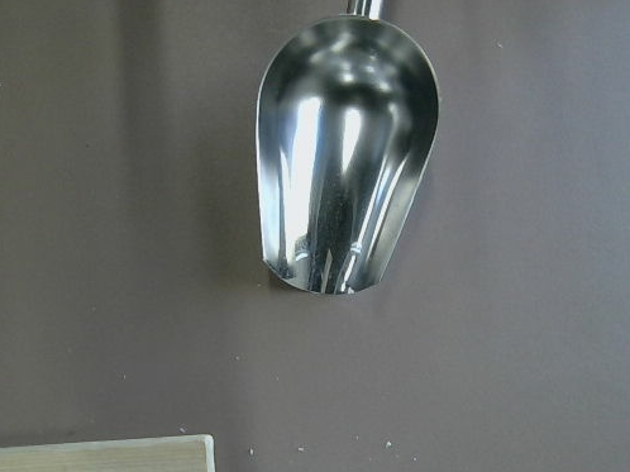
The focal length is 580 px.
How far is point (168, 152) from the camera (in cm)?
34.7
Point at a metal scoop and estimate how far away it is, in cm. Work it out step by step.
Location: (348, 104)
Opposite edges: (257, 145), (430, 145)
Span in pixels = 430 - 257 = 173 px
True span ≈ 9.3 cm
Depth = focal length * true span / span in pixels = 580 * 9.3 / 173 = 31.2 cm
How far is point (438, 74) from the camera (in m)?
0.348
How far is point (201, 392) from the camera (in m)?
0.345
